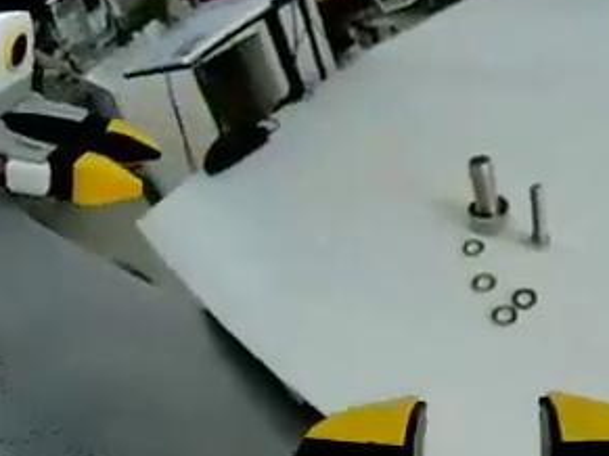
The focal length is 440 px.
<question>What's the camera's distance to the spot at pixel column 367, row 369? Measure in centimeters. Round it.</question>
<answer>31 centimeters.</answer>
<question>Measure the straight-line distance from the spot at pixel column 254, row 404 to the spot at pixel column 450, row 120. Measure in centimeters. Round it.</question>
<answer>40 centimeters.</answer>
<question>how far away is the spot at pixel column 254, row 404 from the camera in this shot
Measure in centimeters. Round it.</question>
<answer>34 centimeters.</answer>
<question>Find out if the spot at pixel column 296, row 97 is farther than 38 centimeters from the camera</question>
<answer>Yes.</answer>
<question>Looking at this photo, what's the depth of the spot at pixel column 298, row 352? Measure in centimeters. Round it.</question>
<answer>35 centimeters.</answer>
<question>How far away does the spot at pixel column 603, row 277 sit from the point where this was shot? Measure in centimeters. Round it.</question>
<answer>27 centimeters.</answer>
